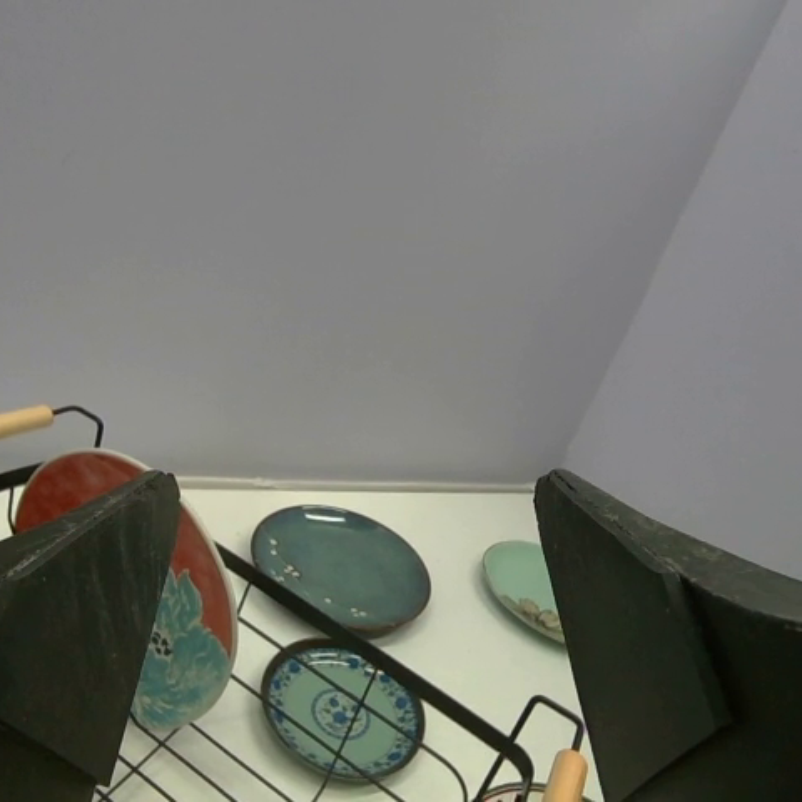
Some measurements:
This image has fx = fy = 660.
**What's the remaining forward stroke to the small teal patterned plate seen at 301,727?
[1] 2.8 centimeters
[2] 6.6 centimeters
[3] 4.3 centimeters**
[3] 4.3 centimeters

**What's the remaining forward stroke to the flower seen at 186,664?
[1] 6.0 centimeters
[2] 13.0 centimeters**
[1] 6.0 centimeters

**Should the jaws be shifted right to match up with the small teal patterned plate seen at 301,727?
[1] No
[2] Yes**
[1] No

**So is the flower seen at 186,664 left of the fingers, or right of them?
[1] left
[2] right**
[1] left

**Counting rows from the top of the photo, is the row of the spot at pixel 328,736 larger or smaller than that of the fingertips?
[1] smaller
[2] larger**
[2] larger

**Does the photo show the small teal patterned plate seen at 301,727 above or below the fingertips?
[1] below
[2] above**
[1] below

